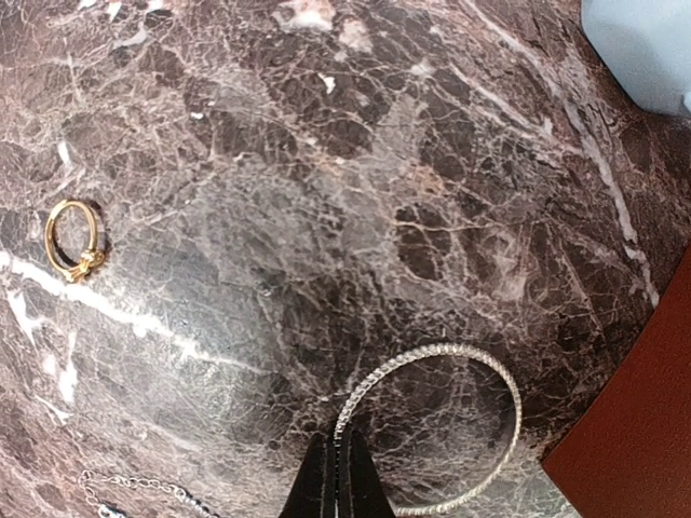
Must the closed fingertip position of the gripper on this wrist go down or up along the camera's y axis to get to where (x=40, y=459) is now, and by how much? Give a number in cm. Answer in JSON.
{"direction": "down", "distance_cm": 2.7}

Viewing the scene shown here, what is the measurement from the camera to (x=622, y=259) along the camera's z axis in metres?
0.093

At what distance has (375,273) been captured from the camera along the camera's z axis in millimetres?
93

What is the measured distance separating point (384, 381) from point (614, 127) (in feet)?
0.349

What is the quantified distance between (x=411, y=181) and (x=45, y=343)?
4.88 inches

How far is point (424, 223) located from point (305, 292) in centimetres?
3.5

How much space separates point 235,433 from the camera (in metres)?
0.097

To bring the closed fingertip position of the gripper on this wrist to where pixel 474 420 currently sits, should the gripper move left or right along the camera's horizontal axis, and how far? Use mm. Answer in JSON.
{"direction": "right", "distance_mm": 41}

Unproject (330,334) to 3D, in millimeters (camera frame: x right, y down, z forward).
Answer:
(-1, 19, 94)

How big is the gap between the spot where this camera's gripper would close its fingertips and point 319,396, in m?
0.016

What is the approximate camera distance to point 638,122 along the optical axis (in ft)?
0.292

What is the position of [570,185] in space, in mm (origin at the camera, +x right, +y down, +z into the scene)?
(68, -22, 91)

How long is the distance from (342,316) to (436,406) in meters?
0.038

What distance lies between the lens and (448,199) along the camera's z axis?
91 millimetres

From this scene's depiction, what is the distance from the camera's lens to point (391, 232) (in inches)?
3.62

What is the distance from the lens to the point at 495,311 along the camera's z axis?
3.71 inches

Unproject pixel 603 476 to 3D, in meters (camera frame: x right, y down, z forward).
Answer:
(0.077, 0.062, 0.074)

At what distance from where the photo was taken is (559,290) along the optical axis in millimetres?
94

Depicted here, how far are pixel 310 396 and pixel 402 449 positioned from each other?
1.28 inches

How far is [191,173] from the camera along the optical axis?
90 mm

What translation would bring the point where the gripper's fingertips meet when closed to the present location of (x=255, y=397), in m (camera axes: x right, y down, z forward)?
(-0.023, -0.014, 0.002)

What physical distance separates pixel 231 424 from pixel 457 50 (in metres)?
0.123
